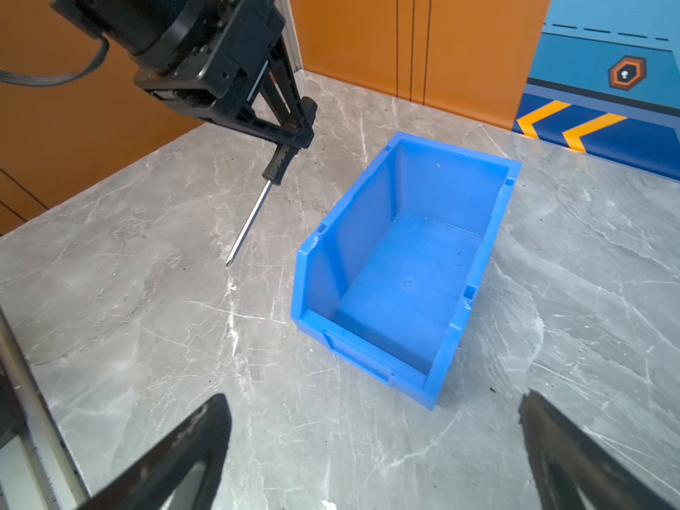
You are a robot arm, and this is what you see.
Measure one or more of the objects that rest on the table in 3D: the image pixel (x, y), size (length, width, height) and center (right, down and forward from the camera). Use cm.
1. blue plastic bin: [389, 281]; [24.0, 14.9, 11.2]; [7.7, 0.0, 31.4] cm

